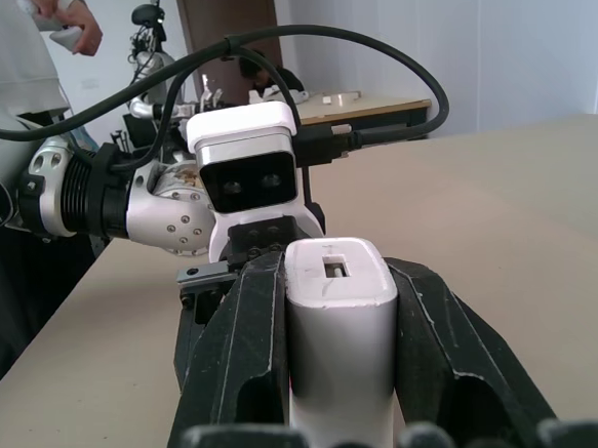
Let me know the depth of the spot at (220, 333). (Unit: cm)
6.4
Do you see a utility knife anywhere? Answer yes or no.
No
